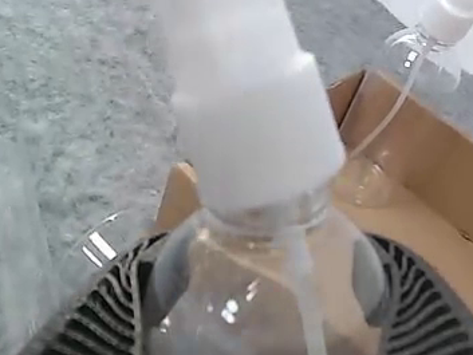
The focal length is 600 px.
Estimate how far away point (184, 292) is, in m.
0.096
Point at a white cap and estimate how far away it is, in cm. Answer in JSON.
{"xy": [449, 16], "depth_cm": 26.3}
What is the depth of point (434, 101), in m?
0.312
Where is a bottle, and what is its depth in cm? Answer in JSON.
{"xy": [416, 60], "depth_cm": 29.3}
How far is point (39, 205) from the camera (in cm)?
26.4
